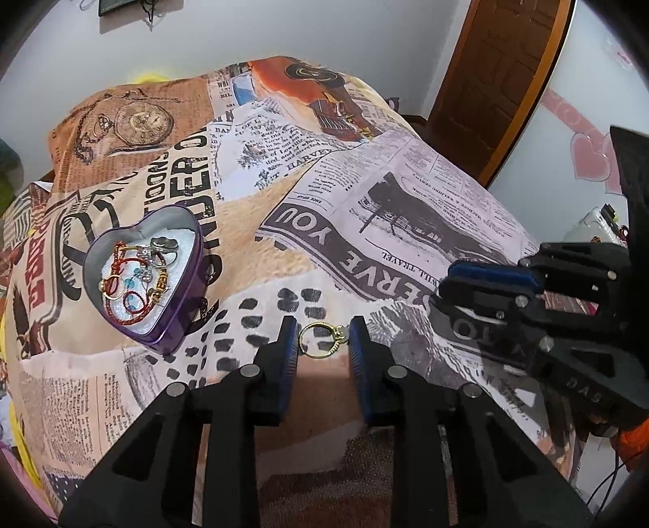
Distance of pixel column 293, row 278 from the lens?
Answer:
It's about 13.5 centimeters away.
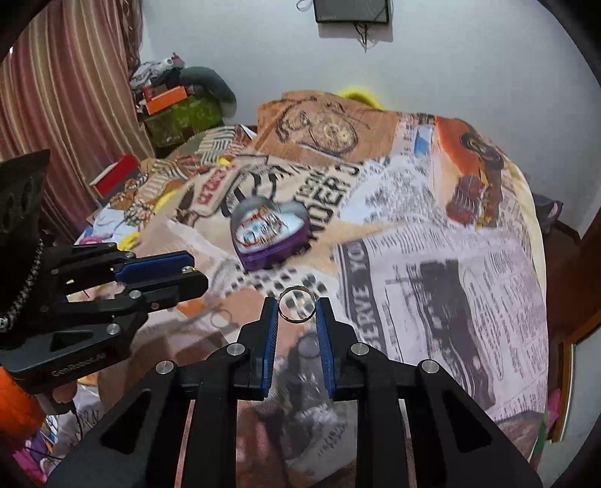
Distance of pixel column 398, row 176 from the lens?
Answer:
It's about 34.4 centimeters away.
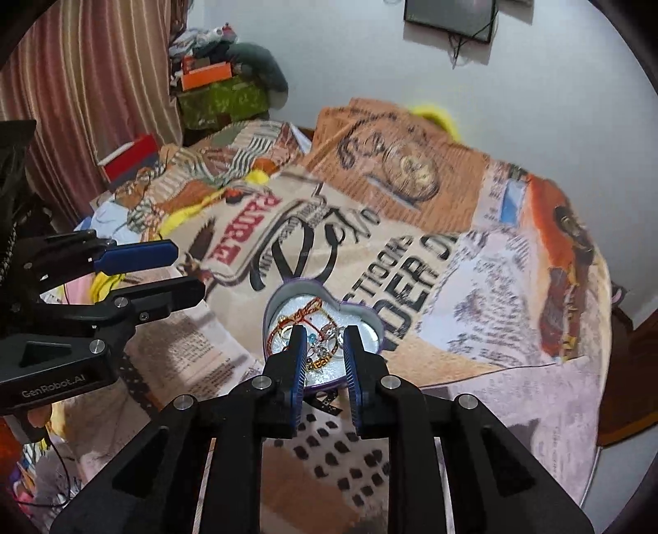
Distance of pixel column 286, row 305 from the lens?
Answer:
It's about 22.1 centimeters away.
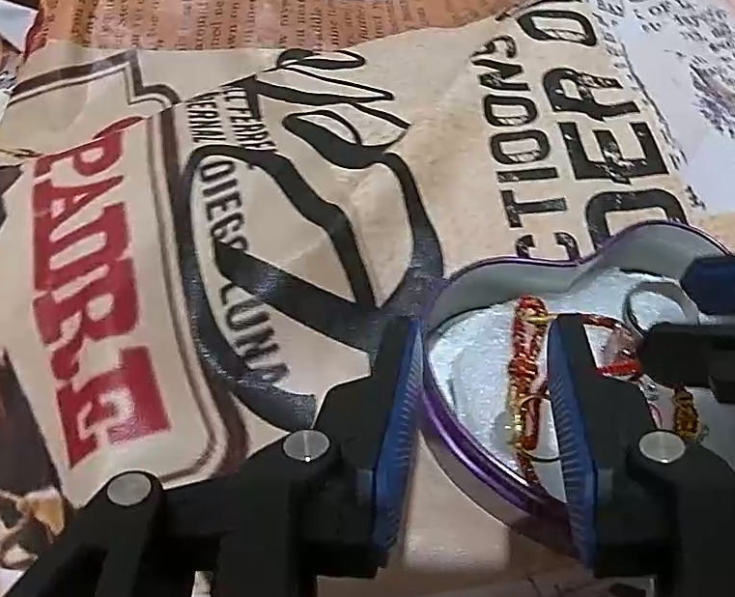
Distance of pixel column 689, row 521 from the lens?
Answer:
It's about 6.3 centimeters away.
